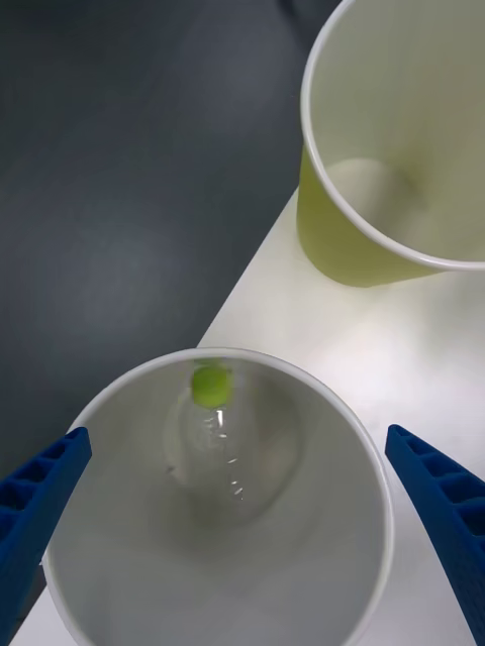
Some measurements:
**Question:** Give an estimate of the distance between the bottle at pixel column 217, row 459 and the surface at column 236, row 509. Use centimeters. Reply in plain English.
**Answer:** approx 5.4 cm

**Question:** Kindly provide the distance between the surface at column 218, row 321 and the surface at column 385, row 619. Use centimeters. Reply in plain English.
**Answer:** It comes to 38.6 cm.

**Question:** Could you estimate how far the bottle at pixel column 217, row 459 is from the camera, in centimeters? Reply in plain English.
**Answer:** Roughly 43.3 cm.

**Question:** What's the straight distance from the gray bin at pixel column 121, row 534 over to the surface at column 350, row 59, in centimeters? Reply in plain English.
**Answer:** It comes to 38.8 cm.

